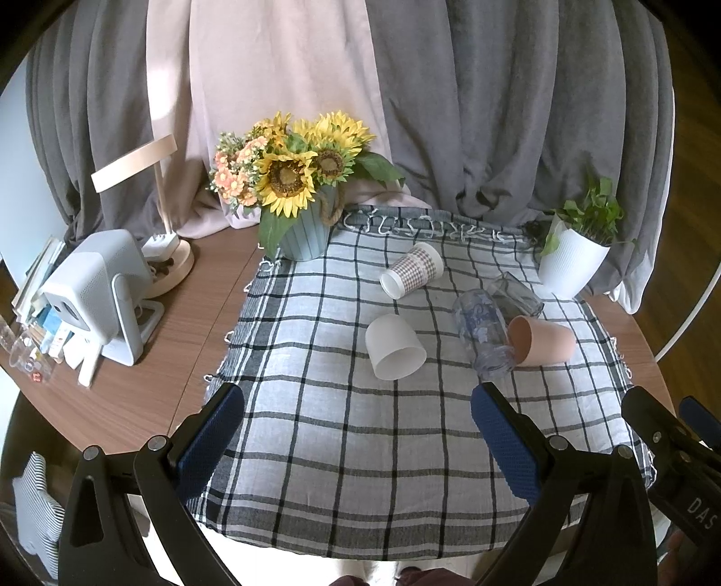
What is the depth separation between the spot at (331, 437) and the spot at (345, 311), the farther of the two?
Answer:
The spot at (345, 311) is farther by 5.5 inches.
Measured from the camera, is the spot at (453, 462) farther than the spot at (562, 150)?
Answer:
No
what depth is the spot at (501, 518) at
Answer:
Maybe 8.4 inches.
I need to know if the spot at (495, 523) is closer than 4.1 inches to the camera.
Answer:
No
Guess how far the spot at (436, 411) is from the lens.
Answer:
12.6 inches.
